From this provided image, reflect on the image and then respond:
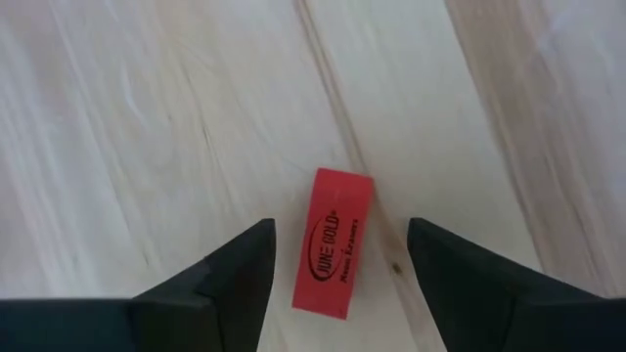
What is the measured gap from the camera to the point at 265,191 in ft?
0.364

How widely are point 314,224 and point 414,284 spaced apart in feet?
0.128

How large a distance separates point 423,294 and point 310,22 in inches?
3.70

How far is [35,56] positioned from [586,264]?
0.207 meters

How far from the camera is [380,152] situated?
0.103 meters

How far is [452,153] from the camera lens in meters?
0.100

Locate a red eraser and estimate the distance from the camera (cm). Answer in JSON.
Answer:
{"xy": [333, 242], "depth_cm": 10.3}

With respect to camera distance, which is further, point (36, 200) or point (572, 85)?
point (36, 200)

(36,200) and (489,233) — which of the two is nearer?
(489,233)

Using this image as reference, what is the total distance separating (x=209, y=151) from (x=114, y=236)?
0.053 metres

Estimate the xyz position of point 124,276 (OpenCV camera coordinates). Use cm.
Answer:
(-7.5, 3.8, 12.4)

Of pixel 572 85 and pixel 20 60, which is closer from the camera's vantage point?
pixel 572 85

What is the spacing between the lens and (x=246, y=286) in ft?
0.248

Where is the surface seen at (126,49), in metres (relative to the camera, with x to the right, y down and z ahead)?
(-0.069, -0.048, 0.115)

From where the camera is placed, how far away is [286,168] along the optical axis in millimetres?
109

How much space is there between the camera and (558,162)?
95mm

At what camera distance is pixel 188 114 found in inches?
4.46

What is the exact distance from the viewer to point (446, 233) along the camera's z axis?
9.2 centimetres
